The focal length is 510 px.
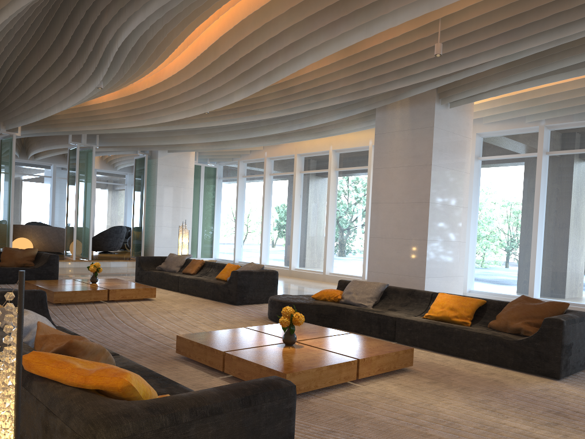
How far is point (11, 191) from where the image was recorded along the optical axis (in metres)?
13.3

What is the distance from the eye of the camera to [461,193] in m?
9.08

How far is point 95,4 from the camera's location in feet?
21.5

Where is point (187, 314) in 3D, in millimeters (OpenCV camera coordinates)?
(-1512, 1365, 7340)

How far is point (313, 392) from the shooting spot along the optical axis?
12.9 ft

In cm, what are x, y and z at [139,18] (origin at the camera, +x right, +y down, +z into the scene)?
(-171, -224, 591)

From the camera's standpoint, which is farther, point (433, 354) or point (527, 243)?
point (527, 243)

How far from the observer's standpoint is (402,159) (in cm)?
888

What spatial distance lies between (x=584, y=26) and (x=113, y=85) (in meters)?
7.72

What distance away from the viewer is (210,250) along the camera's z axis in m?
17.4

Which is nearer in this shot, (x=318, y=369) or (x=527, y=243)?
(x=318, y=369)

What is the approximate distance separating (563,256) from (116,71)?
27.5ft

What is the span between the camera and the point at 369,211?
41.2ft

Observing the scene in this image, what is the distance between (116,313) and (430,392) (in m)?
4.77

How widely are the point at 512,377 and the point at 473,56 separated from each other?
4.05 meters

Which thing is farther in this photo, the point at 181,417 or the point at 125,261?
the point at 125,261

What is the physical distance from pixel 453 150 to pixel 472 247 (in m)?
2.63

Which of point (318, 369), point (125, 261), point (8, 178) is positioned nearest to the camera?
point (318, 369)

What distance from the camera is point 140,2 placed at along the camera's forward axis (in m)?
5.66

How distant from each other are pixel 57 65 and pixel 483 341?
8.19 m

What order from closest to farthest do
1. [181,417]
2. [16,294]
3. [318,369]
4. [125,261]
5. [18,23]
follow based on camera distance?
1. [181,417]
2. [318,369]
3. [16,294]
4. [18,23]
5. [125,261]

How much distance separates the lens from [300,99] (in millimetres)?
9448

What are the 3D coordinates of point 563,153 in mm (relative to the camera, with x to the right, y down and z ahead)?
(5016, -1218, 9350)
